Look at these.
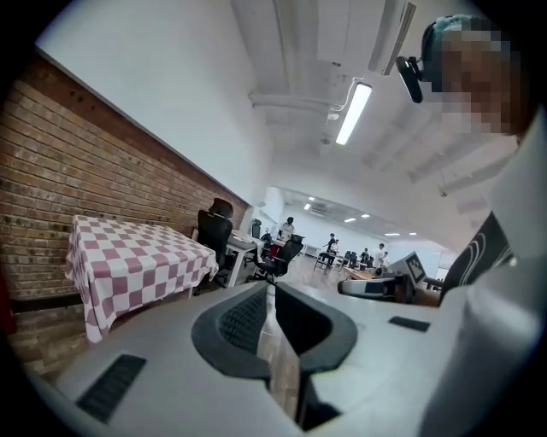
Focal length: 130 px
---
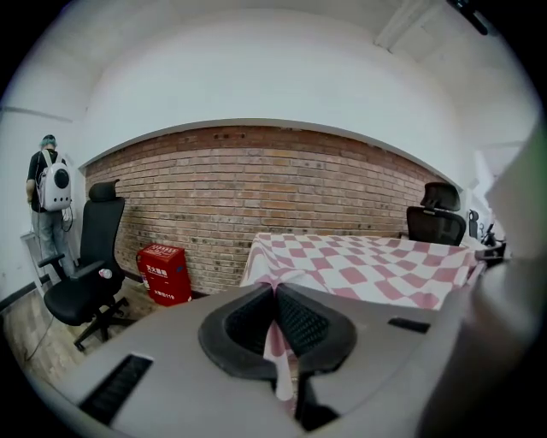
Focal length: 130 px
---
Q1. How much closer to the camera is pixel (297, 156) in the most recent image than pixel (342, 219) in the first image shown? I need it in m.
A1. 4.00 metres

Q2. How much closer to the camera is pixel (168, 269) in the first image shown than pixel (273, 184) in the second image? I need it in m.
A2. 0.32 metres

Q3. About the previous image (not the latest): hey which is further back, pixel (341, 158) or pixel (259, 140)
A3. pixel (341, 158)

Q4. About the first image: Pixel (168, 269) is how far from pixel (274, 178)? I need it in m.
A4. 3.07 metres

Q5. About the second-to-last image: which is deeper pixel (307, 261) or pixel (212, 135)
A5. pixel (307, 261)

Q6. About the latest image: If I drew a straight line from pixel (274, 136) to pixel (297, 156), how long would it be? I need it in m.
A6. 0.21 metres

